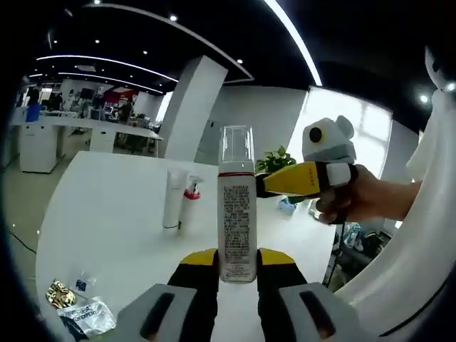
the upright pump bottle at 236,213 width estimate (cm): 2.6
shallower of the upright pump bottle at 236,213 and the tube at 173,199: upright pump bottle
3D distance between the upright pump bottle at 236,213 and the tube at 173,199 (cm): 27.9
